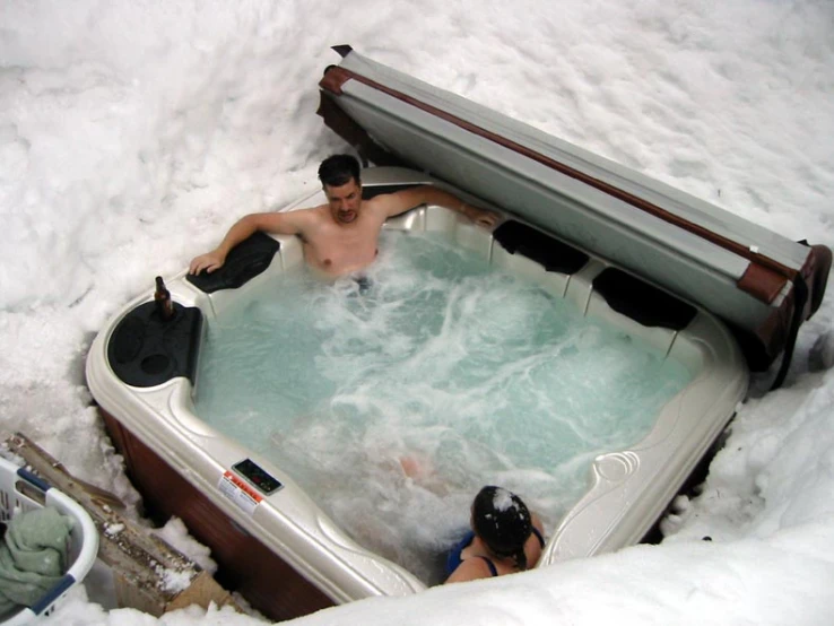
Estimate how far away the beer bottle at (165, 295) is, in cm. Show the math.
Opposite edges: (156, 276), (168, 319)
Actual size ≈ 14.0 cm
Size in the image = √((168 - 156)² + (319 - 276)²) = 45 px
Focal length ≈ 750 px
Depth = focal length × actual size / size in the image = 750 × 14.0 / 45 = 233.3 cm
